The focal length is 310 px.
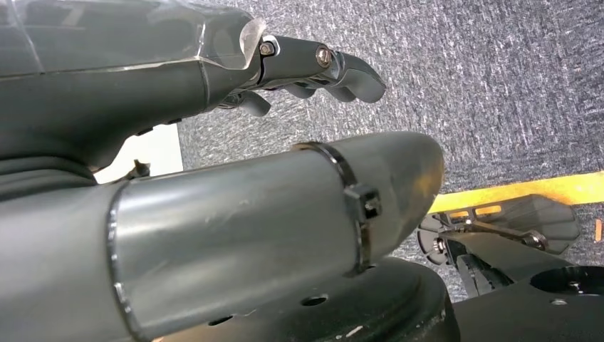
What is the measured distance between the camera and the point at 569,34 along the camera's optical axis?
46.6 centimetres

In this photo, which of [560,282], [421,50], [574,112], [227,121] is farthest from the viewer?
[227,121]

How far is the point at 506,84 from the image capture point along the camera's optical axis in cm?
52.1

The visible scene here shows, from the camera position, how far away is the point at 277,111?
0.862m

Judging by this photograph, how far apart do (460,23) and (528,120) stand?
0.701 ft

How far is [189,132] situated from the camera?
3.782 feet

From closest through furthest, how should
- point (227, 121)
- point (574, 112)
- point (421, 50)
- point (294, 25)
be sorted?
1. point (574, 112)
2. point (421, 50)
3. point (294, 25)
4. point (227, 121)

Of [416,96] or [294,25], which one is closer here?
[416,96]

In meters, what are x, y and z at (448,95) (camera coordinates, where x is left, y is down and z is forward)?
(-0.275, -0.149, 0.579)

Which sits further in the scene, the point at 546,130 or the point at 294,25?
the point at 294,25

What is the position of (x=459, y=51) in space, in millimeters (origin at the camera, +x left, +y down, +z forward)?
(-288, -226, 563)

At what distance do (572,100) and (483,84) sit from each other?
0.128 metres

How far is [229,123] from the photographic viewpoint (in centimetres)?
100.0

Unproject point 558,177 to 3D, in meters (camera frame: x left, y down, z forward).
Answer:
(-0.406, 0.006, 0.484)

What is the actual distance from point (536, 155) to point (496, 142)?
0.063 meters

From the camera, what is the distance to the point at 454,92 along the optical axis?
1.875 ft

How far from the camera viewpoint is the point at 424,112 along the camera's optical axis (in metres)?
0.609

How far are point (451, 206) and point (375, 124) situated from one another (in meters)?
0.232

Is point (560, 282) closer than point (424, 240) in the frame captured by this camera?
Yes

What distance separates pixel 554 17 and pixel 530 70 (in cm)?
8.1

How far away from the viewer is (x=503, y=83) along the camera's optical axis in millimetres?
523

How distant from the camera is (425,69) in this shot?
602mm

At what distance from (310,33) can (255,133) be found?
0.323m
